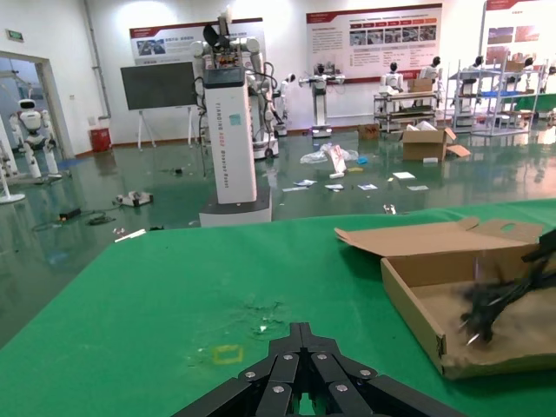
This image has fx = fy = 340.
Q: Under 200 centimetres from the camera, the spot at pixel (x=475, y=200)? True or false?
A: False.
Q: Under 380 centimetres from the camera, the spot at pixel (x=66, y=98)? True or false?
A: False.
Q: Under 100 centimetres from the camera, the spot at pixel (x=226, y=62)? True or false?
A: False.
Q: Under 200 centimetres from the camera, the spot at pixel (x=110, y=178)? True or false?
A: False.
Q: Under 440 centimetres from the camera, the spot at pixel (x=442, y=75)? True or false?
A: False.
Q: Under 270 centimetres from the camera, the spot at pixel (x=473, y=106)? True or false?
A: False.
